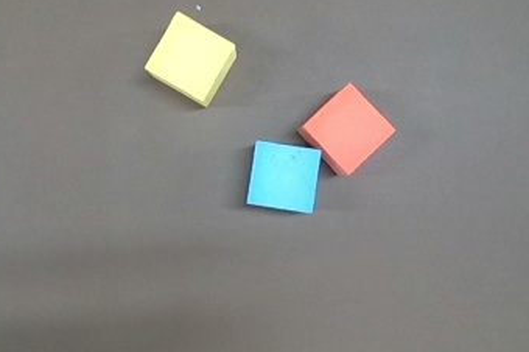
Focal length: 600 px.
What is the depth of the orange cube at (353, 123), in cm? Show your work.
Physical size ~ 6.2 cm
Endpoints: (323, 153), (372, 106)
Apparent size = sqrt((372 - 323)**2 + (153 - 106)**2) = 68 px
Depth = focal length * physical size / apparent size = 600 * 6.2 / 68 = 54.7 cm
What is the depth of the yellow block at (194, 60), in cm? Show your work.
Physical size ~ 6.5 cm
Endpoints: (161, 41), (223, 77)
Apparent size = sqrt((223 - 161)**2 + (77 - 41)**2) = 72 px
Depth = focal length * physical size / apparent size = 600 * 6.5 / 72 = 54.2 cm
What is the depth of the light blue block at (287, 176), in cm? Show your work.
Physical size ~ 6.0 cm
Endpoints: (252, 172), (317, 181)
Apparent size = sqrt((317 - 252)**2 + (181 - 172)**2) = 66 px
Depth = focal length * physical size / apparent size = 600 * 6.0 / 66 = 54.5 cm
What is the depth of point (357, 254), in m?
0.61
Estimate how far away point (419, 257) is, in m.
0.61
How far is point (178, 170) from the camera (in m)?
0.61
